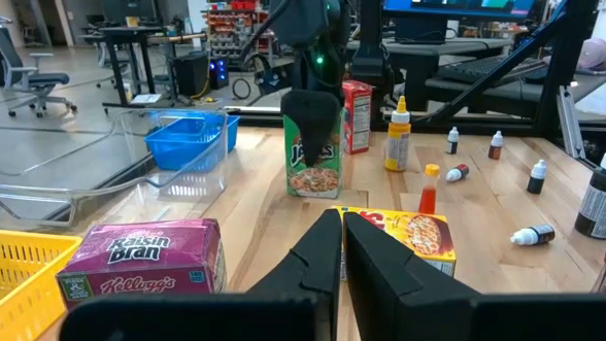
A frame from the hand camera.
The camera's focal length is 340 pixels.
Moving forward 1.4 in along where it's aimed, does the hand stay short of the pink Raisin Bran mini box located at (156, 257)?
yes

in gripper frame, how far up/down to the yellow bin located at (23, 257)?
down by 5.6 in

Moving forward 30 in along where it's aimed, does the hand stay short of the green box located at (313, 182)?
no

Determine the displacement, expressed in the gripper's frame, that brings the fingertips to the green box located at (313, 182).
left by 0.3 in, down by 5.4 in, forward by 14.1 in

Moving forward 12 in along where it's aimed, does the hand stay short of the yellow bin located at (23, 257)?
no

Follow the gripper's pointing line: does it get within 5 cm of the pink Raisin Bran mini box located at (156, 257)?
no

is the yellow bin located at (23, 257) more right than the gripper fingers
no

